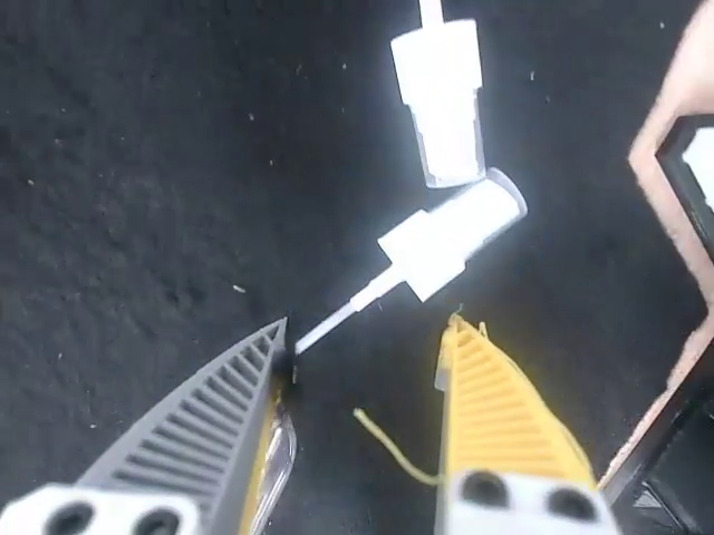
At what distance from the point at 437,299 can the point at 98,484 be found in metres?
0.117

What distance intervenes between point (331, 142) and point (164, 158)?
0.056 m

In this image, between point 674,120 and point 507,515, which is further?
point 674,120

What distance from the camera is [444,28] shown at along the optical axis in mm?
141

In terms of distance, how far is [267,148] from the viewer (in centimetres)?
16.5

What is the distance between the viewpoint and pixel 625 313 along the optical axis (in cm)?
16.7

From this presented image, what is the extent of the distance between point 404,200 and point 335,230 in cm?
2.5

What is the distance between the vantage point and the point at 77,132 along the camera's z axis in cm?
17.0

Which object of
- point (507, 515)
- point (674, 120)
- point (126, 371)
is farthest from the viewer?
point (126, 371)

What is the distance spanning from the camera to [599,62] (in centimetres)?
15.3

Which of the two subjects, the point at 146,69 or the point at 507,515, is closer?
the point at 507,515

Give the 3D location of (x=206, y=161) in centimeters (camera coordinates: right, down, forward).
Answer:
(-4.5, -3.3, 16.8)

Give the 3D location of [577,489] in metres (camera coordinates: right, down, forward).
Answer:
(0.035, 0.034, 0.076)

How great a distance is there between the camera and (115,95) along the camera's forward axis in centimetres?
16.6

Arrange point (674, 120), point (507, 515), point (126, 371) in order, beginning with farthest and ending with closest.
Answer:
point (126, 371), point (674, 120), point (507, 515)

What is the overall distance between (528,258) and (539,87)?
0.053 m

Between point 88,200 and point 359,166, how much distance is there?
0.093 m

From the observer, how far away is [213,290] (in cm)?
17.6

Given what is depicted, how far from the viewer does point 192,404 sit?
0.097 meters

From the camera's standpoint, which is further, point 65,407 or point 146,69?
point 65,407

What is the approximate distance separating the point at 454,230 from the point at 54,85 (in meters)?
0.138

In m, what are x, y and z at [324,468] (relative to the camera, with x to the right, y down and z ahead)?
(-0.007, 0.075, 0.185)

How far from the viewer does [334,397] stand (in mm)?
180
